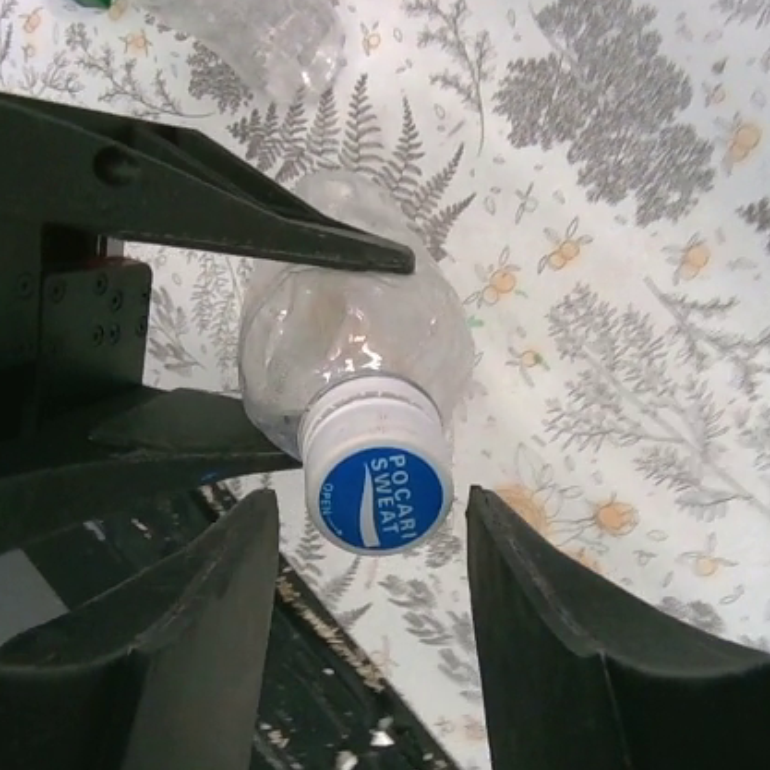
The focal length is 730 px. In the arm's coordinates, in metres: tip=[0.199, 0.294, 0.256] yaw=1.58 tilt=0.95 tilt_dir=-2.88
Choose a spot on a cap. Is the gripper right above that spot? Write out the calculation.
Cap: at (372, 433)
Spot straight below the gripper: (372, 505)
Error right in the picture ≈ 0.005 m
Error up in the picture ≈ 0.015 m
Picture right, in the arm's axes = (cos(yaw), sin(yaw)) = (cos(1.58), sin(1.58)) = (-0.009, 1.000)
Picture up, in the arm's axes = (-sin(yaw), cos(yaw)) = (-1.000, -0.009)
Move = error right × picture right + error up × picture up = 0.005 × (-0.009, 1.000) + 0.015 × (-1.000, -0.009) = (-0.015, 0.005) m
Goal = tip + move = (0.199, 0.294) + (-0.015, 0.005) = (0.184, 0.299) m
Distance to move = √((-0.015)² + 0.005²) = 0.016 m
Lined up (within 0.02 m)? 0.016 < 0.02, so yes
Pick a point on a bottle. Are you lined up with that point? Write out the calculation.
Bottle: at (355, 359)
Spot straight below the gripper: (372, 505)
Error right in the picture ≈ -0.008 m
Error up in the picture ≈ 0.032 m
Picture right, in the arm's axes = (cos(yaw), sin(yaw)) = (cos(1.58), sin(1.58)) = (-0.009, 1.000)
Picture up, in the arm's axes = (-sin(yaw), cos(yaw)) = (-1.000, -0.009)
Move = error right × picture right + error up × picture up = -0.008 × (-0.009, 1.000) + 0.032 × (-1.000, -0.009) = (-0.032, -0.008) m
Goal = tip + move = (0.199, 0.294) + (-0.032, -0.008) = (0.167, 0.286) m
Distance to move = √((-0.032)² + (-0.008)²) = 0.033 m
Lined up (within 0.02 m)? 0.033 ≥ 0.02, so no
